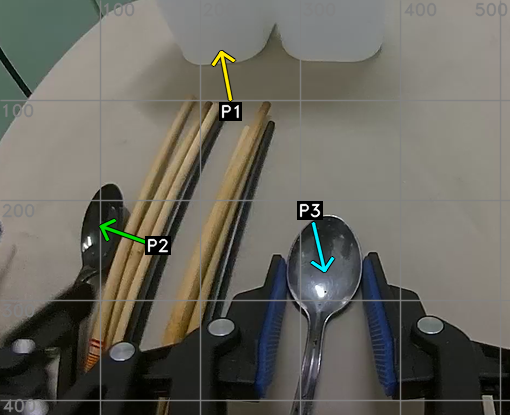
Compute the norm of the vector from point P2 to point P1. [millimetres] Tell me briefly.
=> Somewhere around 130 mm.
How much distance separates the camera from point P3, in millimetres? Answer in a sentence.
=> It's 121 mm away.
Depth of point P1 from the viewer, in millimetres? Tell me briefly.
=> Close to 201 mm.
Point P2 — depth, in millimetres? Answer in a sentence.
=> Point P2 sits about 155 mm away.
